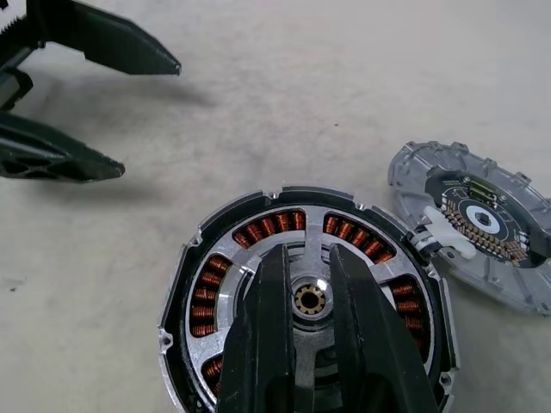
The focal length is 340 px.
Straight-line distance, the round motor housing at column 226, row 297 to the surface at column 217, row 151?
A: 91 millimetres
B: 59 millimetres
A: 91 millimetres
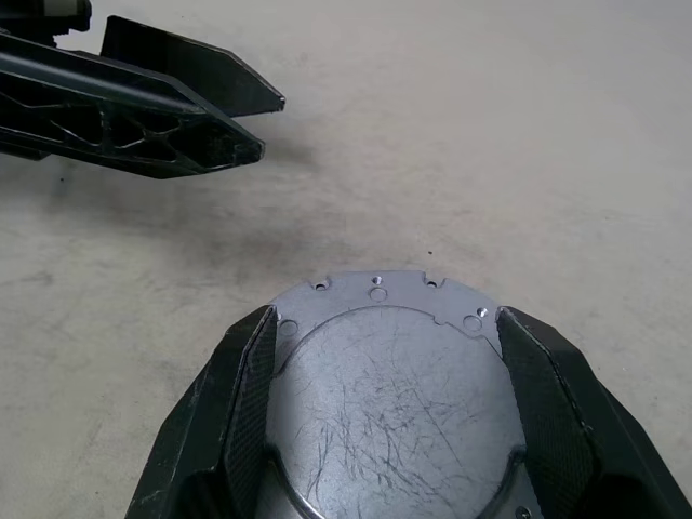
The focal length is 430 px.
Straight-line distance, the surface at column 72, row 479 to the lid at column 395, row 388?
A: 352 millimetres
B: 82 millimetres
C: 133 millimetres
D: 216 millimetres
B: 82 millimetres
